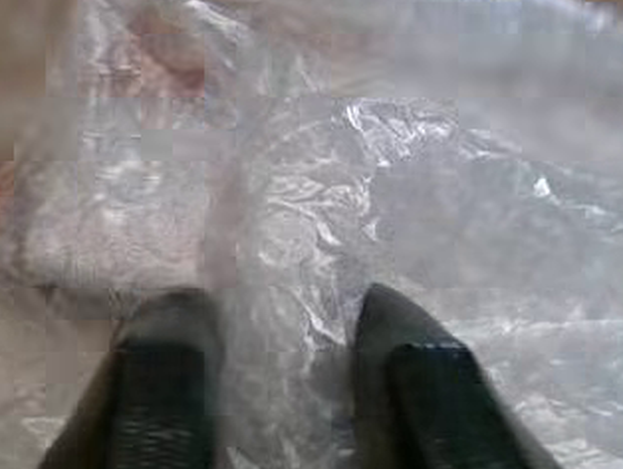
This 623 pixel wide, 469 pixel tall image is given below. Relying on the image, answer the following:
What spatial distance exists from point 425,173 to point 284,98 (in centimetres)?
2.4

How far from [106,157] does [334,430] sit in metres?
0.079

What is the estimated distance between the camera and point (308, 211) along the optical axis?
0.106m

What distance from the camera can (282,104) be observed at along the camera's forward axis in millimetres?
122

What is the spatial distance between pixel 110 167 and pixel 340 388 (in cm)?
7.2

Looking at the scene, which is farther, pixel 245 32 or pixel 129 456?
pixel 245 32

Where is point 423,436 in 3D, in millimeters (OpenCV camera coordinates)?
(9, 17, 68)

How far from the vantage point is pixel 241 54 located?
12.6 cm

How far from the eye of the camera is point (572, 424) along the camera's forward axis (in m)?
0.105

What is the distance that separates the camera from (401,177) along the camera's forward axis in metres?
0.119

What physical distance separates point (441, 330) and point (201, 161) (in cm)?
5.4

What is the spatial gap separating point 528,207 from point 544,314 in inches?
0.67

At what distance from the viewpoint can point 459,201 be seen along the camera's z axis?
120 millimetres

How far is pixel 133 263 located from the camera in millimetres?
125

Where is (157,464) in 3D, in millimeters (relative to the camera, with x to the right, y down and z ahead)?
(-12, 18, 62)

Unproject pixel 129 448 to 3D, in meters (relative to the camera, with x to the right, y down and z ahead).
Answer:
(-0.015, 0.017, 0.063)

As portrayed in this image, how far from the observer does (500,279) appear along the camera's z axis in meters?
0.116

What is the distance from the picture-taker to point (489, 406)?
72mm
